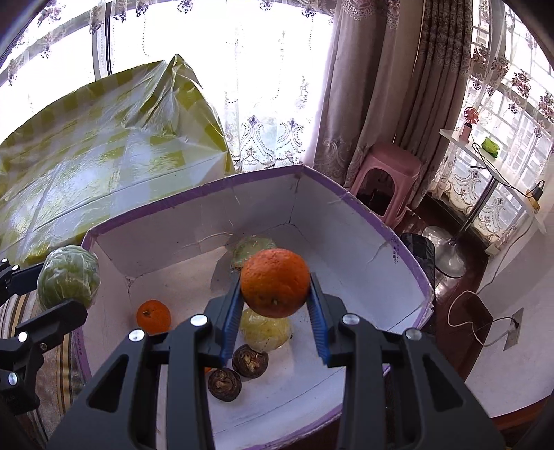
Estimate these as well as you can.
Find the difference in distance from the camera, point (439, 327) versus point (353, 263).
by 51.0 cm

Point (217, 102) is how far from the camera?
That's 76.8 cm.

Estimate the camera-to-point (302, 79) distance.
Somewhere near 82.0 cm.

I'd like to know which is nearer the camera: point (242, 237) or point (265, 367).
That would be point (265, 367).

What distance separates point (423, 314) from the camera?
Depth: 14.5 cm.

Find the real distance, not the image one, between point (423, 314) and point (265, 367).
It's about 17.0 cm.

